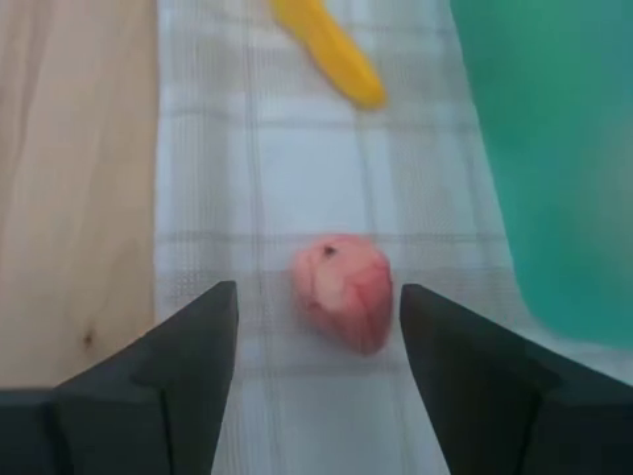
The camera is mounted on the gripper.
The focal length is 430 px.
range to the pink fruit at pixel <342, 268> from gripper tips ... 1.1 centimetres
